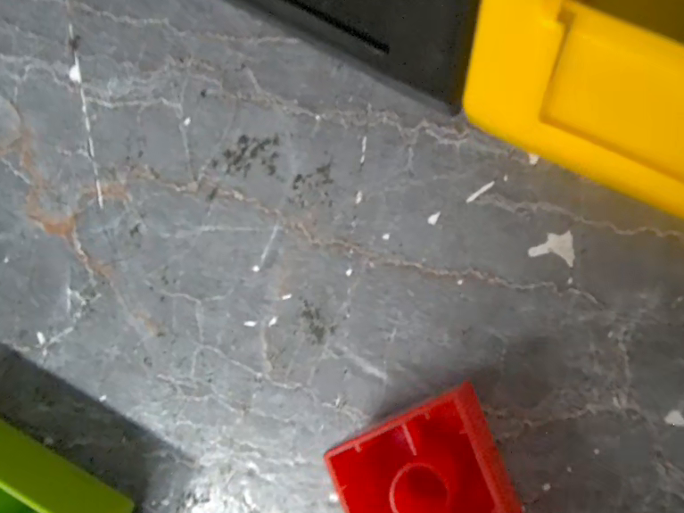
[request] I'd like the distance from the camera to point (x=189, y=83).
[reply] 17.3cm.
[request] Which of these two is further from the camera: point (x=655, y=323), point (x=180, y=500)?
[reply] Point (x=180, y=500).
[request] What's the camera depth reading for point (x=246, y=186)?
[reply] 16.6cm.
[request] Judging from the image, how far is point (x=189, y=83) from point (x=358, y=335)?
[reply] 7.8cm.
